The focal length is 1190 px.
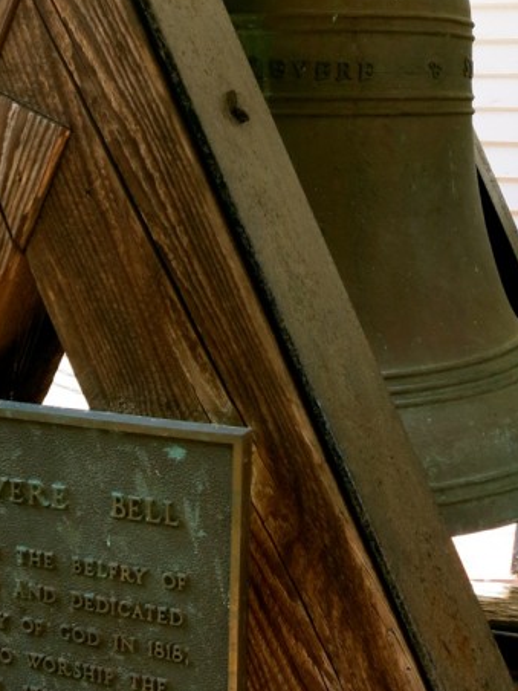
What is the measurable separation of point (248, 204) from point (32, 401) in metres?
0.37

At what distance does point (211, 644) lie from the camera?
1.07 m

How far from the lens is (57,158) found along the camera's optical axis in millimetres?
1063

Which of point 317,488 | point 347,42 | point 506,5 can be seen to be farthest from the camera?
point 506,5

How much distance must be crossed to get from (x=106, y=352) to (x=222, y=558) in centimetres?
21

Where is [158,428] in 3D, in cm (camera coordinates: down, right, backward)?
(7, -9, -104)

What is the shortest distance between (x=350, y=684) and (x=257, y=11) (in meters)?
0.75

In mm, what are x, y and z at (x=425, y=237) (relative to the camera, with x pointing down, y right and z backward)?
(-134, 207, -1469)

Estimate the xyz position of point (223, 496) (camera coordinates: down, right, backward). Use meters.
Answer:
(0.13, -0.03, -1.03)

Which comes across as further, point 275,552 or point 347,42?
point 347,42

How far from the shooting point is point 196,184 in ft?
3.36

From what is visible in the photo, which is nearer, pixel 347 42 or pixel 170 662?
pixel 170 662

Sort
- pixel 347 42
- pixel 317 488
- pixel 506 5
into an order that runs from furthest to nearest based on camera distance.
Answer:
pixel 506 5, pixel 347 42, pixel 317 488

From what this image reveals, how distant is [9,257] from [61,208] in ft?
0.23

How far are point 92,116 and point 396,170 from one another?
1.62 ft

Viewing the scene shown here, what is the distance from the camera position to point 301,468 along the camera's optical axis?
3.39 ft

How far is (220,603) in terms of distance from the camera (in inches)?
41.5

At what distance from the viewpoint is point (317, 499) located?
3.39ft

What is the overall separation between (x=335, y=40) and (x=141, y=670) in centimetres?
72

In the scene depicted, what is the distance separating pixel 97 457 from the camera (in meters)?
1.07

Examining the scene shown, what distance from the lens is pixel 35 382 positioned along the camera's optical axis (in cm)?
125

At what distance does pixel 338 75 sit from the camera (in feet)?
4.47

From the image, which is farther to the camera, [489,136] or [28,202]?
[489,136]
